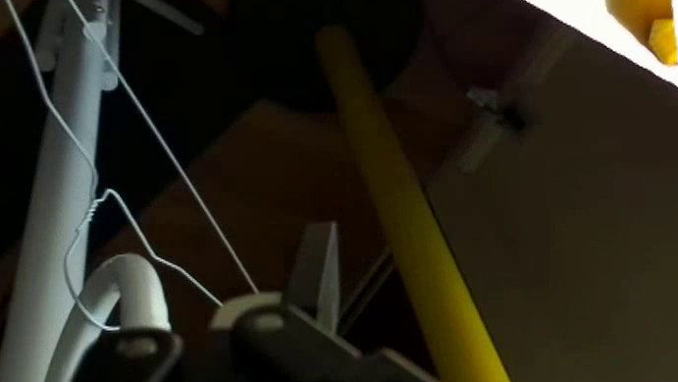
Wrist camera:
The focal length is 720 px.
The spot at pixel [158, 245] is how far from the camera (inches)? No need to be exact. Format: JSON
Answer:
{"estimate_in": 64}
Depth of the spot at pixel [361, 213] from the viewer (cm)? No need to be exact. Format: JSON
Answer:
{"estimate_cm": 169}
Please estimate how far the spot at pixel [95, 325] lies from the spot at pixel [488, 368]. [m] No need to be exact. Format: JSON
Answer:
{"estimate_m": 0.47}
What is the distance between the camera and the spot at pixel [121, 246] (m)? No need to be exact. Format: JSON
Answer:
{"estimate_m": 1.59}
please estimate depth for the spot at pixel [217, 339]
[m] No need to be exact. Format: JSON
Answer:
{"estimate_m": 0.12}
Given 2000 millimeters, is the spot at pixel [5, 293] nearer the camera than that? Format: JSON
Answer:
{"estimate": true}
